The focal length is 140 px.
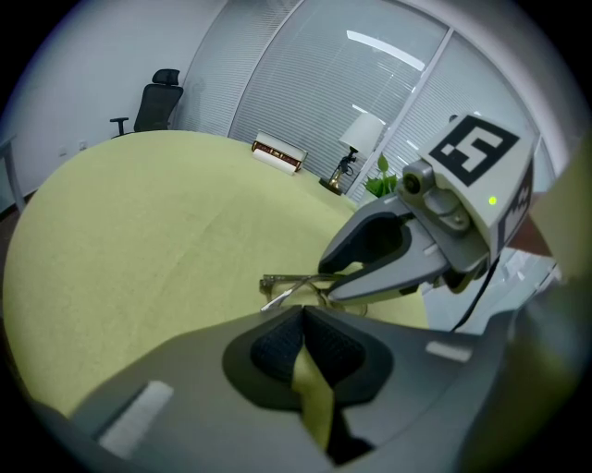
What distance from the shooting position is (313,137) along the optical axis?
2.558ft

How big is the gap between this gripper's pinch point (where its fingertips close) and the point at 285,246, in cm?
8.6

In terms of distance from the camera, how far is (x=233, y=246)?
144 mm

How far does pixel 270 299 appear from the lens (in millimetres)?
118

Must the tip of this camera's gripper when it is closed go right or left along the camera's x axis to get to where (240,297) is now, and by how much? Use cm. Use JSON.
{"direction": "left", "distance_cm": 5.7}

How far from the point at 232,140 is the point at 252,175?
0.430 m

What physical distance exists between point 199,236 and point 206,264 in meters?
0.038

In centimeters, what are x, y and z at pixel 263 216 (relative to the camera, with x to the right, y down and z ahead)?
(-5.4, -2.8, 20.9)

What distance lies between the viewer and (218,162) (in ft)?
0.976

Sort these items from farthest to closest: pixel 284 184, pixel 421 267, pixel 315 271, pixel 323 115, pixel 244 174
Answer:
pixel 323 115 → pixel 284 184 → pixel 244 174 → pixel 315 271 → pixel 421 267

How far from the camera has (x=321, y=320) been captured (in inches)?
3.23

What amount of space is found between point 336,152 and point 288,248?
834mm

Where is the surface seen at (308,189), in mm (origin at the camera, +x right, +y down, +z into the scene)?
(32, -147, 439)

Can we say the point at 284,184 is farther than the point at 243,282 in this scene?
Yes

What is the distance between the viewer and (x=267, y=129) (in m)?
0.843

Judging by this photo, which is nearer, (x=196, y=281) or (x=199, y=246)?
(x=196, y=281)

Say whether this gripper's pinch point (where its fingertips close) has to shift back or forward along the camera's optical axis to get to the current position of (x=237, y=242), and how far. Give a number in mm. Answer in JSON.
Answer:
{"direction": "forward", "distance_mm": 39}

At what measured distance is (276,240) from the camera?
182mm

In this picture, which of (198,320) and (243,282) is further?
(243,282)

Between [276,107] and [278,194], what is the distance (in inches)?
36.16

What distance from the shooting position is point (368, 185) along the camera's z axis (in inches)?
17.25

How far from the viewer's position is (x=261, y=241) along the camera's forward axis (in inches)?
6.62

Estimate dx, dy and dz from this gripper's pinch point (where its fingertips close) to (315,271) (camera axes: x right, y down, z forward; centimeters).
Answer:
(1.4, -0.8, 6.3)

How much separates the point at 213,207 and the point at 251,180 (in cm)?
14.7

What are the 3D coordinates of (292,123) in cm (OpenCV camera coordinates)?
(-3.8, -74.2, 77.8)

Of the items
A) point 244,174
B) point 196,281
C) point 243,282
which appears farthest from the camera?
point 244,174

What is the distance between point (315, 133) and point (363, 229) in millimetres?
900
